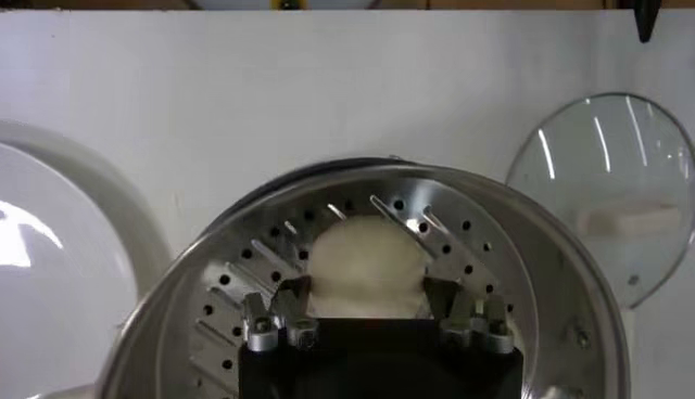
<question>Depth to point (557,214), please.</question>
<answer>about 43.1cm</answer>
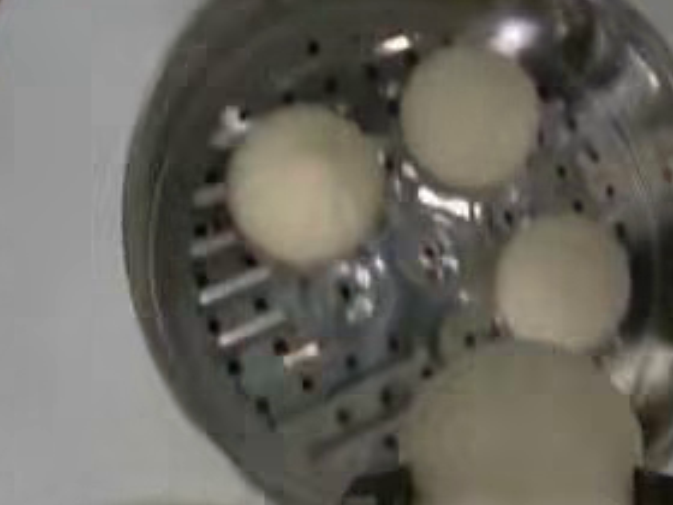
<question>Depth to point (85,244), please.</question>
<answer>about 54.6cm</answer>
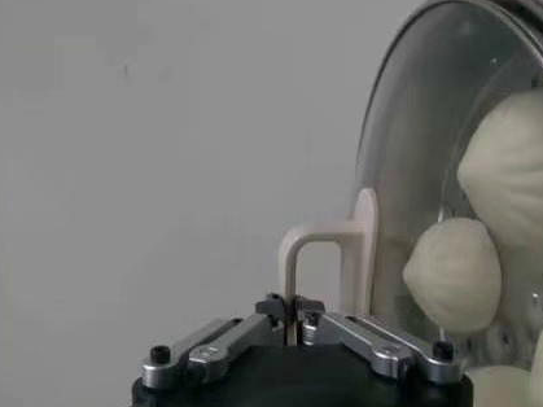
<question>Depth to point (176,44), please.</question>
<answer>about 49.4cm</answer>
